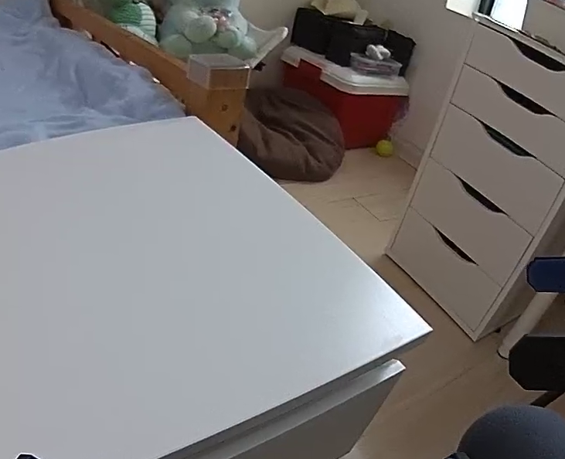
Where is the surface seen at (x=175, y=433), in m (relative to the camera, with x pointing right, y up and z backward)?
(-0.057, -0.107, -0.232)

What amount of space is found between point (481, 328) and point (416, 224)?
304 mm

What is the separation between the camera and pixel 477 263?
1.051m

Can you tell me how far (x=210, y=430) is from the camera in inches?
9.40

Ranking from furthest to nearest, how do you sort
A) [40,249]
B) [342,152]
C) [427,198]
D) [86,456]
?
[342,152] → [427,198] → [40,249] → [86,456]

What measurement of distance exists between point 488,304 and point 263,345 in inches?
35.27

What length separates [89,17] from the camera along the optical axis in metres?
1.000

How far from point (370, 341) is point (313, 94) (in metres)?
1.505

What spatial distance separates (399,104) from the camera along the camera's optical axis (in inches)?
69.96

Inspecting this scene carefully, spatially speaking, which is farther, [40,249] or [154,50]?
[154,50]

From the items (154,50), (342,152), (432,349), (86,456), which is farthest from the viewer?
(342,152)

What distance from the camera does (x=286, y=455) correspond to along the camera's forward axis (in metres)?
0.335

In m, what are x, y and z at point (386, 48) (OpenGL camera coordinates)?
(0.394, 0.696, -1.682)

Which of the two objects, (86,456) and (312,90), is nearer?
(86,456)

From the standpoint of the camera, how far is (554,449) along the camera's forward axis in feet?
0.870

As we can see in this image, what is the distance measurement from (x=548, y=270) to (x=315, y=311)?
16.8 cm

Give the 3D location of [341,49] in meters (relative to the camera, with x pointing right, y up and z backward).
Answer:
(0.216, 0.660, -1.632)

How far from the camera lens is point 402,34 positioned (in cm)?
168.8

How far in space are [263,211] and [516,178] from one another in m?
0.721

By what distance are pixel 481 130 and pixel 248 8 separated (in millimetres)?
1031

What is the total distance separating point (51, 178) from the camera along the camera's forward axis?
0.409 m

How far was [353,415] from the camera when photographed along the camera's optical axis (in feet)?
1.203
